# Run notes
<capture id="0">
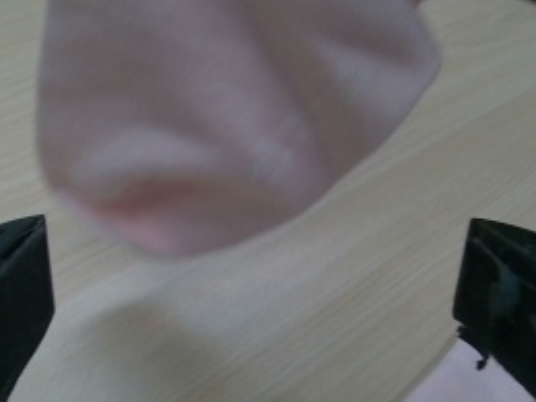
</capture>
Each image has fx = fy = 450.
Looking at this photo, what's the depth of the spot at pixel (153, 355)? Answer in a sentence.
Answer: Its depth is about 0.157 metres.
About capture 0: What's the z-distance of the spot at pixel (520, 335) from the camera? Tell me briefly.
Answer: Around 0.078 metres.
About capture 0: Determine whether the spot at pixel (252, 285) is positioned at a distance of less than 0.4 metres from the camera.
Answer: yes
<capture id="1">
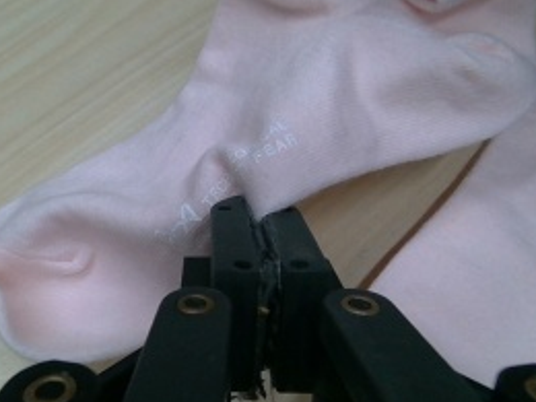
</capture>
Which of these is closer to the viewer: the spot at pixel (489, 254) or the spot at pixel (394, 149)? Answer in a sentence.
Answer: The spot at pixel (394, 149) is the nearer one.
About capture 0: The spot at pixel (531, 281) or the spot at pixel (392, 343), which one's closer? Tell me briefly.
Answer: the spot at pixel (531, 281)
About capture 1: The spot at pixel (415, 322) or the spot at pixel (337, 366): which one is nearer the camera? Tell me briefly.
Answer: Closer: the spot at pixel (337, 366)
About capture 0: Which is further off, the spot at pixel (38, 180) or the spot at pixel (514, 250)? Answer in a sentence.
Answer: The farther one is the spot at pixel (38, 180).
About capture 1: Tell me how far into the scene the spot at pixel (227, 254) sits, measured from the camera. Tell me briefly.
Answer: Looks like 0.081 metres.
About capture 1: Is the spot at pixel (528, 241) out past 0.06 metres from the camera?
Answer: yes
